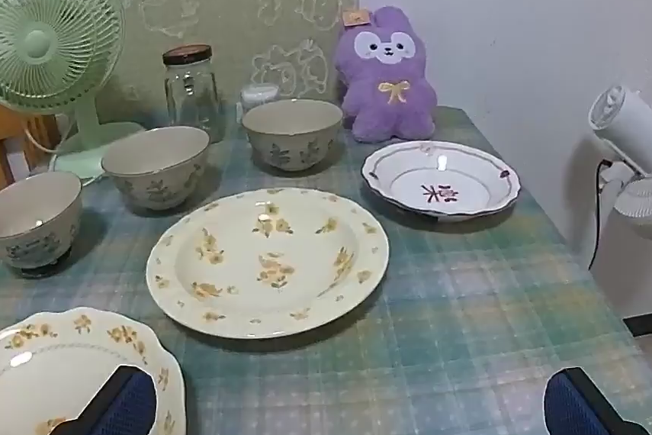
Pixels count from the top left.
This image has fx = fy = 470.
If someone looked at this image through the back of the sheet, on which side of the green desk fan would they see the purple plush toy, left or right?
left
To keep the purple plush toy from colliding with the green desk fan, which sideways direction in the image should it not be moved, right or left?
left
